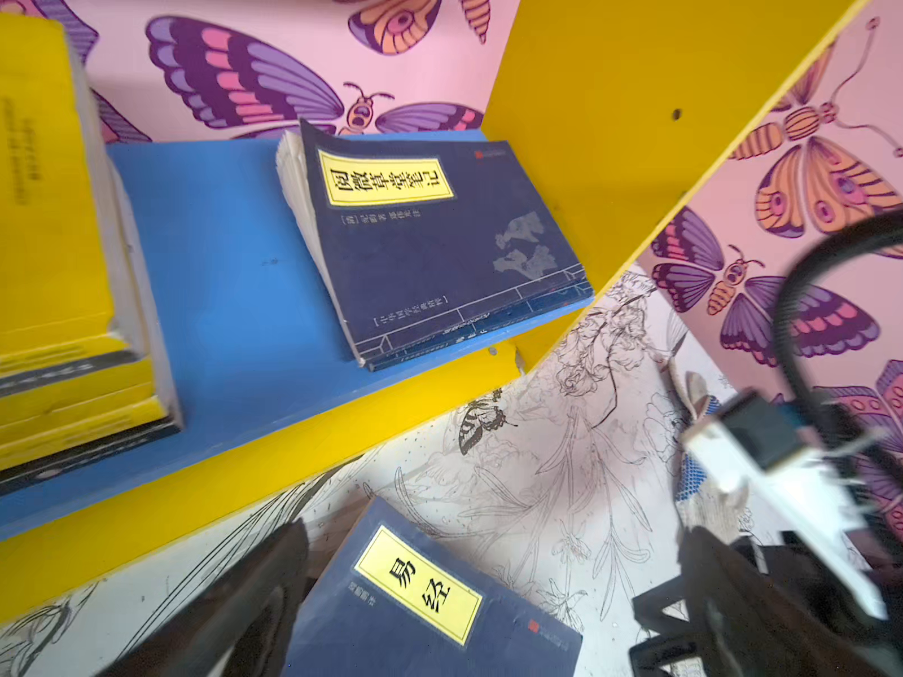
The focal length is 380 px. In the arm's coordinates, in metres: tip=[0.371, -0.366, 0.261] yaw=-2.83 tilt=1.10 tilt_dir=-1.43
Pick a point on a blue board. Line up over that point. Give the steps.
Blue board: at (266, 368)
Spot straight below the gripper: (383, 592)
Offset right in the image ≈ -0.089 m
Offset up in the image ≈ 0.090 m
Image right, in the arm's axes = (cos(yaw), sin(yaw)) = (cos(-2.83), sin(-2.83)) = (-0.952, -0.307)
Image up, in the arm's axes = (-sin(yaw), cos(yaw)) = (0.307, -0.952)
Move = offset right * image right + offset up * image up = -0.089 * (-0.952, -0.307) + 0.090 * (0.307, -0.952) = (0.112, -0.058) m
Goal = tip + move = (0.371, -0.366) + (0.112, -0.058) = (0.483, -0.424) m
Length of the move = sqrt(0.112^2 + (-0.058)^2) = 0.126 m
Lined up before the move (within 0.02 m)? 0.126 >= 0.02, so no
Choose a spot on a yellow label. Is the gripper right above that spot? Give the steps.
Yellow label: at (397, 570)
Spot straight below the gripper: (383, 592)
Offset right in the image ≈ 0.007 m
Offset up in the image ≈ 0.013 m
Image right, in the arm's axes = (cos(yaw), sin(yaw)) = (cos(-2.83), sin(-2.83)) = (-0.952, -0.307)
Image up, in the arm's axes = (-sin(yaw), cos(yaw)) = (0.307, -0.952)
Move = offset right * image right + offset up * image up = 0.007 * (-0.952, -0.307) + 0.013 * (0.307, -0.952) = (-0.003, -0.015) m
Goal = tip + move = (0.371, -0.366) + (-0.003, -0.015) = (0.368, -0.381) m
Length of the move = sqrt((-0.003)^2 + (-0.015)^2) = 0.015 m
Lined up (within 0.02 m)? 0.015 < 0.02, so yes
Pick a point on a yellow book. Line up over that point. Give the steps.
Yellow book: at (44, 316)
Spot straight below the gripper: (383, 592)
Offset right in the image ≈ -0.137 m
Offset up in the image ≈ 0.062 m
Image right, in the arm's axes = (cos(yaw), sin(yaw)) = (cos(-2.83), sin(-2.83)) = (-0.952, -0.307)
Image up, in the arm's axes = (-sin(yaw), cos(yaw)) = (0.307, -0.952)
Move = offset right * image right + offset up * image up = -0.137 * (-0.952, -0.307) + 0.062 * (0.307, -0.952) = (0.149, -0.017) m
Goal = tip + move = (0.371, -0.366) + (0.149, -0.017) = (0.520, -0.383) m
Length of the move = sqrt(0.149^2 + (-0.017)^2) = 0.150 m
Lined up before the move (within 0.02 m)? 0.150 >= 0.02, so no
